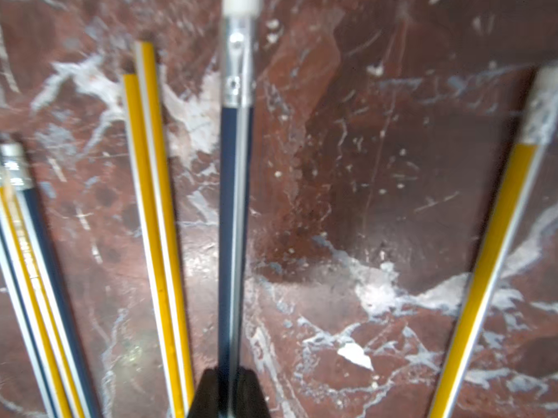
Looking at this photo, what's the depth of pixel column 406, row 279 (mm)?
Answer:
120
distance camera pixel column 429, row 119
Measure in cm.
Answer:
10.2
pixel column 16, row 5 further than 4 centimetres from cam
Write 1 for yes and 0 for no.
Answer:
1
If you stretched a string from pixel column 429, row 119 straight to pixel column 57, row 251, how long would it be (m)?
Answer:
0.170
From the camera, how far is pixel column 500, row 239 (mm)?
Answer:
107
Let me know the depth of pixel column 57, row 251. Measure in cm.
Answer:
12.6
